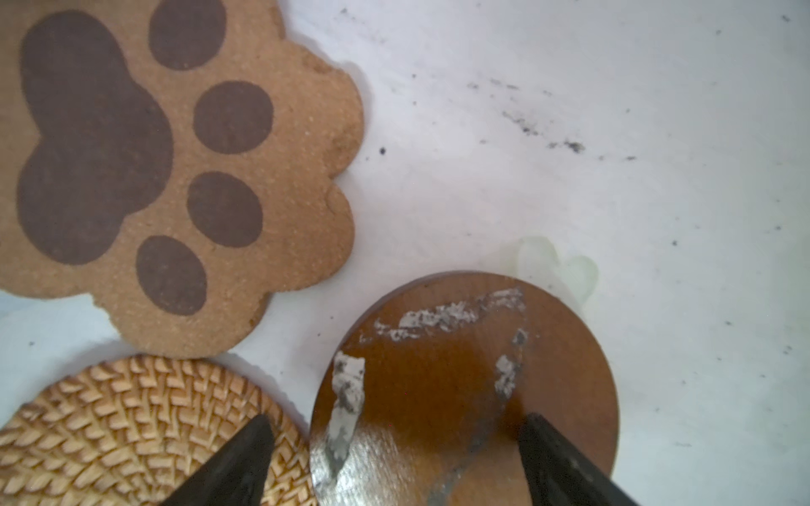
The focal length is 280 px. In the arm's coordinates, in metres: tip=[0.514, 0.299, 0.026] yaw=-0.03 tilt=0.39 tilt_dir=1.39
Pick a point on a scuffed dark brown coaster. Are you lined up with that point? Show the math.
Scuffed dark brown coaster: pixel (464, 385)
Spot straight below the gripper: (393, 430)
Gap right in the picture: about 0.024 m
Gap up in the picture: about 0.015 m
Picture right, in the arm's axes = (cos(yaw), sin(yaw)) = (cos(-0.03), sin(-0.03)) = (1.000, -0.030)
Picture up, in the arm's axes = (-sin(yaw), cos(yaw)) = (0.030, 1.000)
Move = gap right * picture right + gap up * picture up = 0.024 * (1.000, -0.030) + 0.015 * (0.030, 1.000) = (0.024, 0.014) m
Target = tip + move = (0.514, 0.299) + (0.024, 0.014) = (0.538, 0.313) m
Length of the move = sqrt(0.024^2 + 0.014^2) = 0.028 m
Lined up (within 0.02 m)? 0.028 >= 0.02, so no
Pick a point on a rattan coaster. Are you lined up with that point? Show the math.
Rattan coaster: pixel (131, 416)
Spot straight below the gripper: (393, 430)
Gap right in the picture: about -0.085 m
Gap up in the picture: about 0.005 m
Picture right, in the arm's axes = (cos(yaw), sin(yaw)) = (cos(-0.03), sin(-0.03)) = (1.000, -0.030)
Picture up, in the arm's axes = (-sin(yaw), cos(yaw)) = (0.030, 1.000)
Move = gap right * picture right + gap up * picture up = -0.085 * (1.000, -0.030) + 0.005 * (0.030, 1.000) = (-0.085, 0.008) m
Target = tip + move = (0.514, 0.299) + (-0.085, 0.008) = (0.429, 0.307) m
Length of the move = sqrt((-0.085)^2 + 0.008^2) = 0.085 m
Lined up (within 0.02 m)? 0.085 >= 0.02, so no
